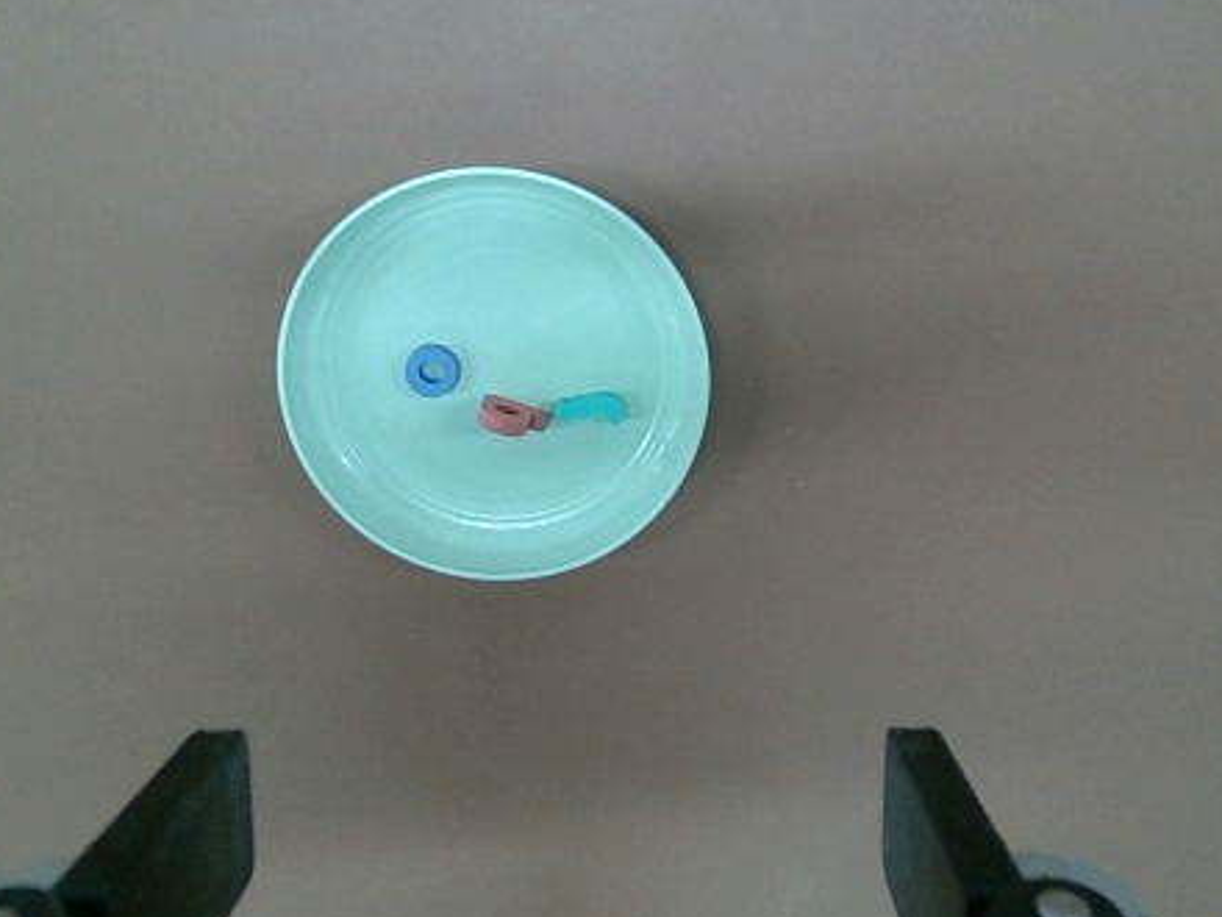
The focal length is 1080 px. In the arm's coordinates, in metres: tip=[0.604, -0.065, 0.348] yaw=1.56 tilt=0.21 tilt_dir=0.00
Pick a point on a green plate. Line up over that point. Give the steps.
Green plate: pixel (509, 265)
Going straight down, the gripper lands at: (612, 257)
Error right in the picture ≈ -0.048 m
Error up in the picture ≈ -0.004 m
Picture right, in the arm's axes = (cos(yaw), sin(yaw)) = (cos(1.56), sin(1.56)) = (0.011, 1.000)
Picture up, in the arm's axes = (-sin(yaw), cos(yaw)) = (-1.000, 0.011)
Move = error right × picture right + error up × picture up = -0.048 × (0.011, 1.000) + (-0.004) × (-1.000, 0.011) = (0.003, -0.048) m
Goal = tip + move = (0.604, -0.065) + (0.003, -0.048) = (0.607, -0.113) m
Length of the move = √(0.003² + (-0.048)²) = 0.048 m
Already lined up (within 0.02 m)? 0.048 ≥ 0.02, so no
